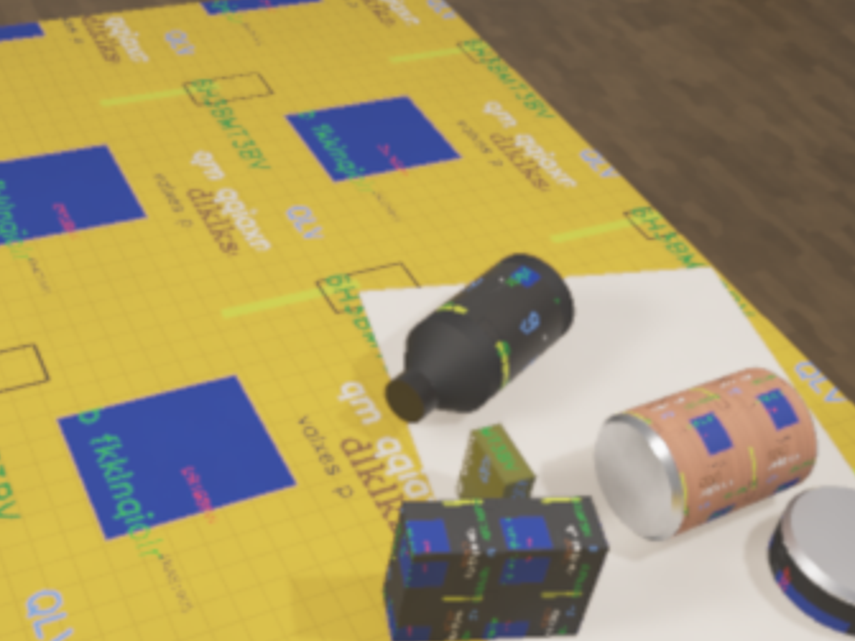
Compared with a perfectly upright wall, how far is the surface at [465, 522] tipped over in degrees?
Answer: 90°
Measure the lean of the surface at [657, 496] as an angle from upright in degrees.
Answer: 0°
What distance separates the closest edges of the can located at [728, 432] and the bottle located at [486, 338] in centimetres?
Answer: 6.4 cm
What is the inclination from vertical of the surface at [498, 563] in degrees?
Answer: 2°
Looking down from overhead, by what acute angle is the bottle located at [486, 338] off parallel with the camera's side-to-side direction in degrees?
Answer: 53°
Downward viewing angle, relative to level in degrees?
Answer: 41°
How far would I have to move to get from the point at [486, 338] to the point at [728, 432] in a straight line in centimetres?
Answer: 14.7 cm
